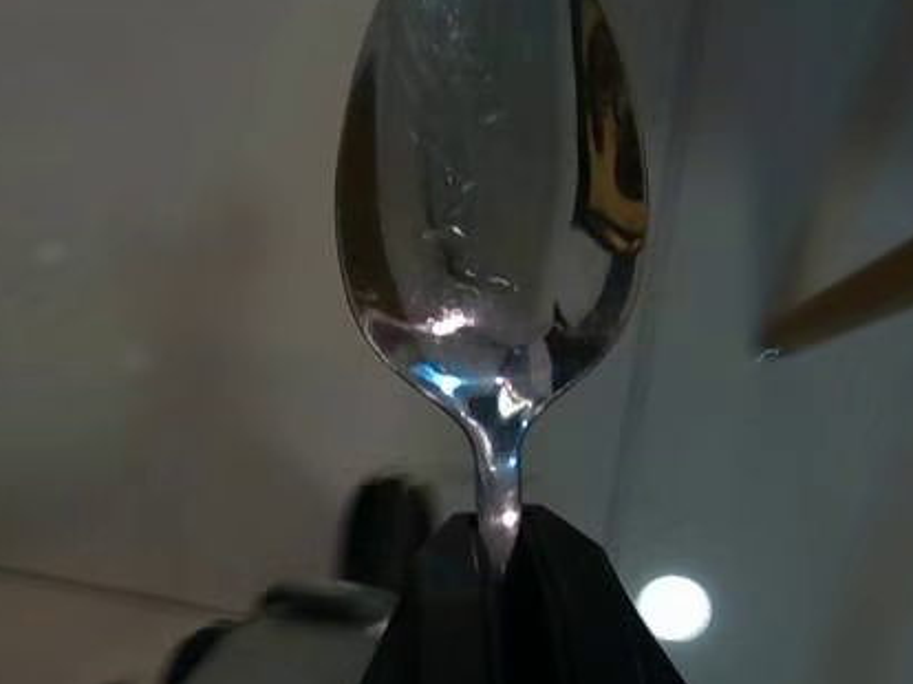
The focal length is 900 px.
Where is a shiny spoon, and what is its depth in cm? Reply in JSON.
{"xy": [492, 166], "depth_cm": 11.9}
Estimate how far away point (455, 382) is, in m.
0.12
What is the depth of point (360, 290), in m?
0.13
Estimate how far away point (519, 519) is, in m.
0.10
